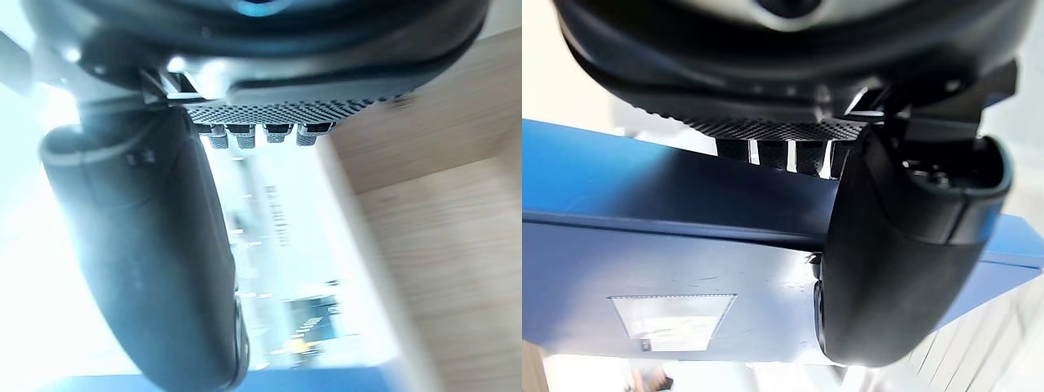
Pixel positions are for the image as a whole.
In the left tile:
i need the depth for the surface at (468, 71)
Answer in mm. Leave out the unit.
284
Tell me how far it is between the surface at (468, 71) and the surface at (184, 232). Answer in mm. Leave out the unit.
375
the depth at the surface at (201, 218) in mm? Leave out the unit.
64
Give me the depth of the surface at (196, 330). Answer in mm. Leave out the unit.
69
Find the distance between the surface at (237, 40) and the surface at (200, 183). Answer in mm. Leave out the unit.
33
The surface at (110, 199) is how far from the camera in mm? Leave out the unit.
50
